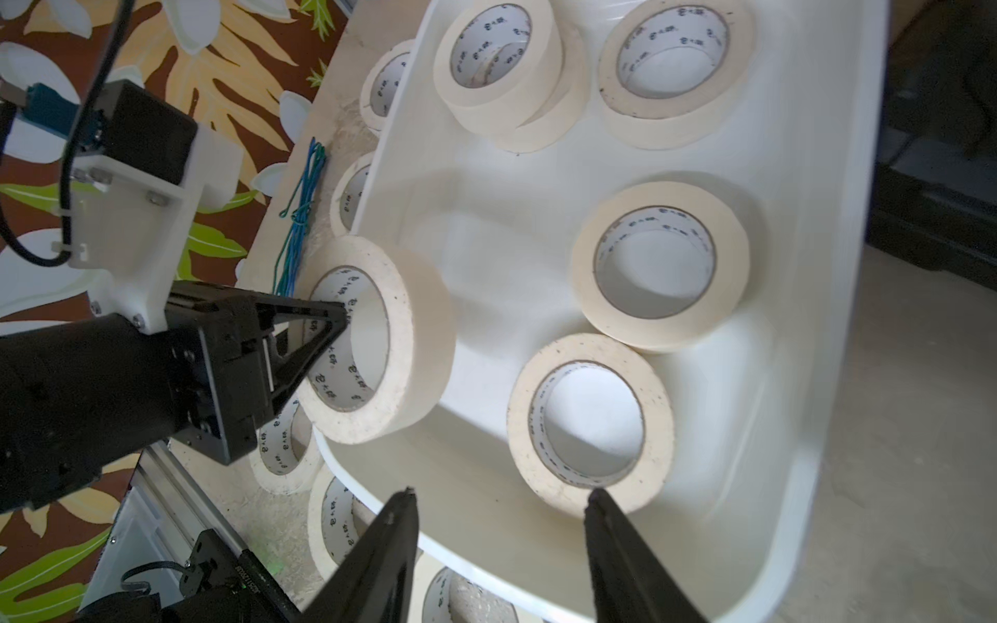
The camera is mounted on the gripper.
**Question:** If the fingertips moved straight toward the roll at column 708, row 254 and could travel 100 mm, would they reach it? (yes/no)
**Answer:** no

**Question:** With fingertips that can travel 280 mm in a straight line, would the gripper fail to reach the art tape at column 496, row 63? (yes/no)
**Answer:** yes

